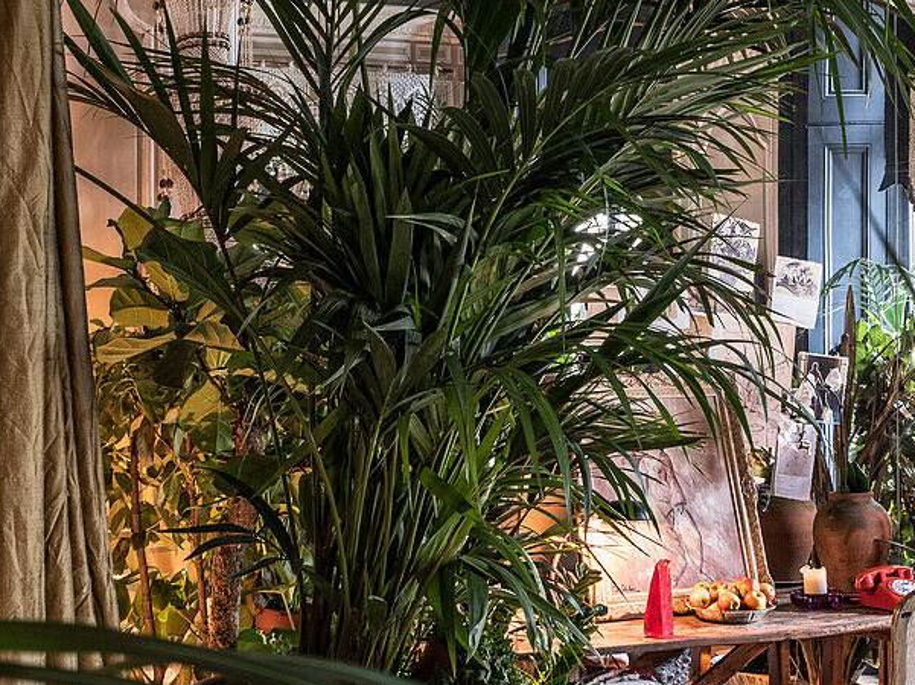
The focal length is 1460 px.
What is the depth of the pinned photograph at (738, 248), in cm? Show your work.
Endpoints: (738, 217), (730, 286)
Physical size ≈ 30.8 cm
Size in pixels = sqrt((738 - 730)^2 + (286 - 217)^2) = 69 px
Distance from the camera = focal length * physical size / size in pixels = 1460 * 30.8 / 69 = 651.7 cm
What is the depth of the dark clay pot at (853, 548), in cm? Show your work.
Endpoints: (850, 492), (850, 592)
Physical size ≈ 33.4 cm
Size in pixels = 592 - 492 = 100 px
Distance from the camera = focal length * physical size / size in pixels = 1460 * 33.4 / 100 = 487.6 cm
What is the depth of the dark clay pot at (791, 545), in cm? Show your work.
Endpoints: (789, 498), (784, 582)
Physical size ≈ 29.3 cm
Size in pixels = sqrt((789 - 784)^2 + (582 - 498)^2) = 84 px
Distance from the camera = focal length * physical size / size in pixels = 1460 * 29.3 / 84 = 509.3 cm
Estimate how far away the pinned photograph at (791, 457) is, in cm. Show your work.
Endpoints: (800, 419), (790, 499)
Physical size ≈ 28.7 cm
Size in pixels = sqrt((800 - 790)^2 + (499 - 419)^2) = 81 px
Distance from the camera = focal length * physical size / size in pixels = 1460 * 28.7 / 81 = 517.3 cm
